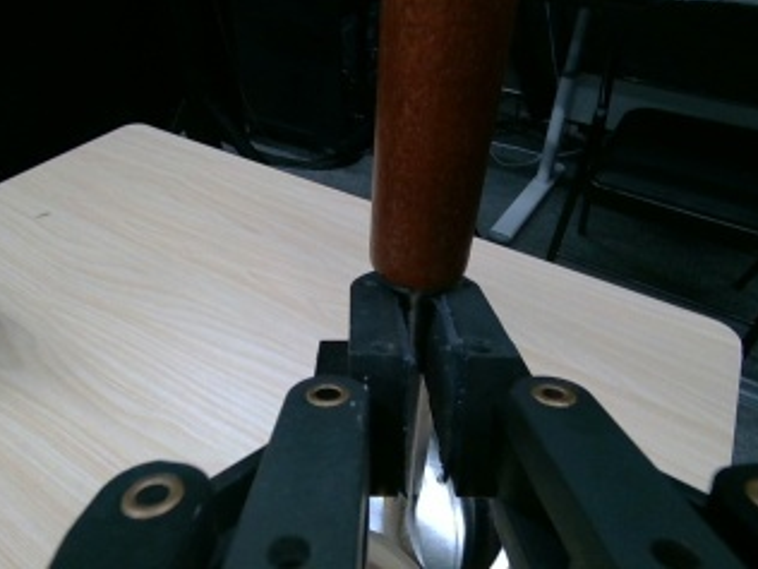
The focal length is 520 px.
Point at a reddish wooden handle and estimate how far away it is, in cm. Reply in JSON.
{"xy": [444, 30], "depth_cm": 6.8}
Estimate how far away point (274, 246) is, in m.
0.544
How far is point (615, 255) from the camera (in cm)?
146.3
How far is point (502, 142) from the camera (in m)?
1.953
